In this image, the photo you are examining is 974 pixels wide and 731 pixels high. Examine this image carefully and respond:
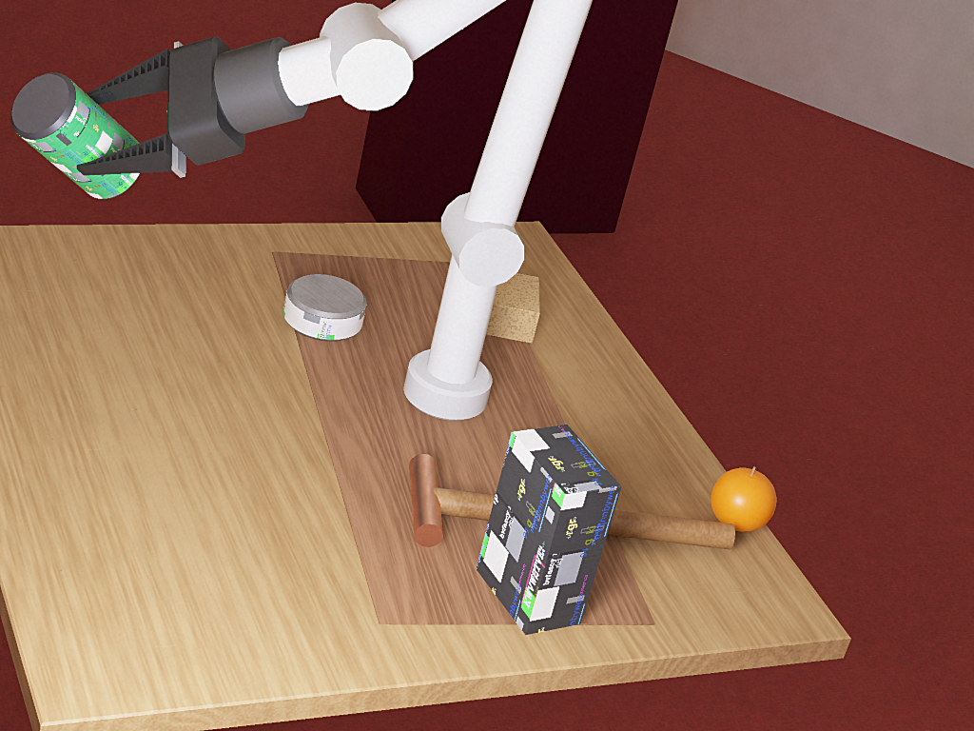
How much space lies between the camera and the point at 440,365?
2.058 meters

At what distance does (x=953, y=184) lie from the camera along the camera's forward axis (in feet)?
14.976

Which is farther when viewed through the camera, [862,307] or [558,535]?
[862,307]

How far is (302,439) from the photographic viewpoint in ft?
6.541

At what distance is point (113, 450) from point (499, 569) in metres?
0.383

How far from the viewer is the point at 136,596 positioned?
5.737 feet

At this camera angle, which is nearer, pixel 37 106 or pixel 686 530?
pixel 37 106

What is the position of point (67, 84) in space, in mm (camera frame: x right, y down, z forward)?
(-364, -244, 1776)

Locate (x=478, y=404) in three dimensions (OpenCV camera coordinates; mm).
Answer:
(-8, 39, 2073)

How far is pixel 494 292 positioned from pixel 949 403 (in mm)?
1914

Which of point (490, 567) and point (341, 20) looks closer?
point (341, 20)

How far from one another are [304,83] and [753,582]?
0.641 metres

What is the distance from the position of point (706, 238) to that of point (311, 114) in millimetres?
844

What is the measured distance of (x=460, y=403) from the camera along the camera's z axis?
2058mm

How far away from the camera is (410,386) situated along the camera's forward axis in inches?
81.63

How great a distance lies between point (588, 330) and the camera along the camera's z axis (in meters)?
2.283

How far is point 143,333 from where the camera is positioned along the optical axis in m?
2.092
